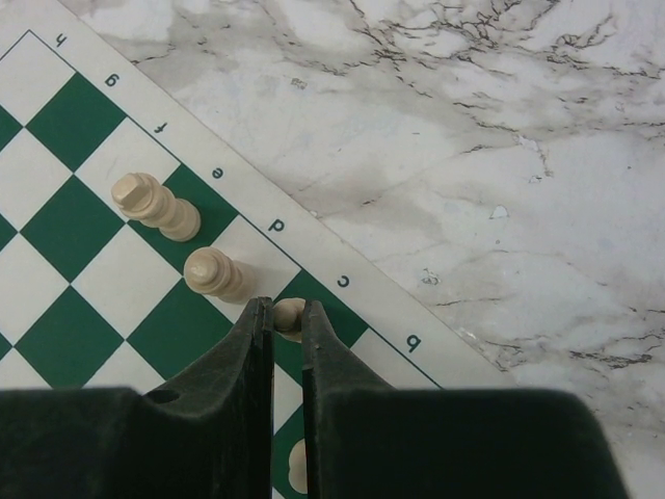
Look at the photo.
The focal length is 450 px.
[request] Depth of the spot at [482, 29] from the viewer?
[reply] 21.1 cm
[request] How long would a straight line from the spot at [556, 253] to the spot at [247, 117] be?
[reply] 14.6 cm
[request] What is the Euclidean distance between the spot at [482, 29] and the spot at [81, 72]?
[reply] 19.2 cm
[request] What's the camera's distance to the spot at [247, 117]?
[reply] 20.6 cm
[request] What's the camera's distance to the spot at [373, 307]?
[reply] 18.9 cm
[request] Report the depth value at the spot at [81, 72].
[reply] 21.3 cm
